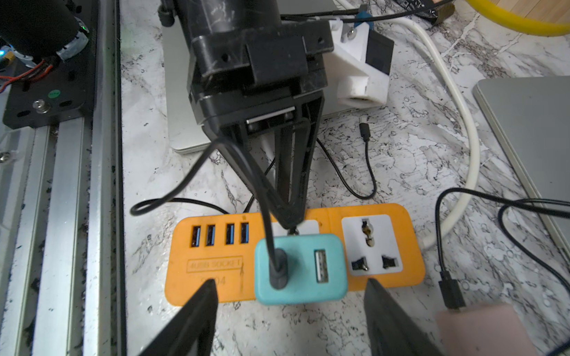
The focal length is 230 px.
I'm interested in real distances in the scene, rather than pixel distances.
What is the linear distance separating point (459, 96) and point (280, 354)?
0.863 feet

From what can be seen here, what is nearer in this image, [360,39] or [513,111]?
[360,39]

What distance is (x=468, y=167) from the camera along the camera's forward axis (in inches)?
8.13

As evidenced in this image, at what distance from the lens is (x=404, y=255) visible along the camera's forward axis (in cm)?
14.8

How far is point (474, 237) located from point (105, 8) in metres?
0.461

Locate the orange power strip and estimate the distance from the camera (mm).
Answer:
(177, 273), 144 mm

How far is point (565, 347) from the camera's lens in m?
0.154

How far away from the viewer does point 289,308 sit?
16.4cm

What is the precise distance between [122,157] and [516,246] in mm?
335

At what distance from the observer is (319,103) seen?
131 millimetres

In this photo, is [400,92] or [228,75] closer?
[228,75]

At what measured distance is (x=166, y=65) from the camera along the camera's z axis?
242 mm

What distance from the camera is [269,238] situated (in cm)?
9.3

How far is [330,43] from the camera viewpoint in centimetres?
11.1

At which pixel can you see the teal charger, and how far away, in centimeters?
[301,269], 10.2 centimeters

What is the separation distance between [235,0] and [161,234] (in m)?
0.158

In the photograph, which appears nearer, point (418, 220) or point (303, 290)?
point (303, 290)

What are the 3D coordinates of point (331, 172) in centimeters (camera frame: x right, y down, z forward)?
(4.2, -0.5, 20.6)

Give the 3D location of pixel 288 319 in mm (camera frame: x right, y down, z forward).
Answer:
(3, 89, 162)
